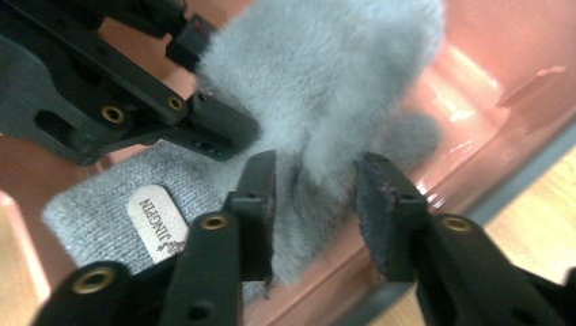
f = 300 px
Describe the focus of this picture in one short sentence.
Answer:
The picture is somewhat blurry and lacks fine detail.
How much farther than point (440, 238) is point (189, 136) from the camera? Use cm. Just the number.
Answer:
4.3
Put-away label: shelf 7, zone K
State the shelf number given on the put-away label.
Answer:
Shelf 7
Give me the range from the camera to point (368, 150). Use cm. Just the number.
Answer:
11.0
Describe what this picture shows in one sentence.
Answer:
Black gripper fingers reach into a pinkish-orange bin holding a soft grey fuzzy item with a pale label.
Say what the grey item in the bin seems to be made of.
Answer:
Soft, fuzzy fabric
depth of point (224, 49)
Use cm. Just the number.
Answer:
12.7
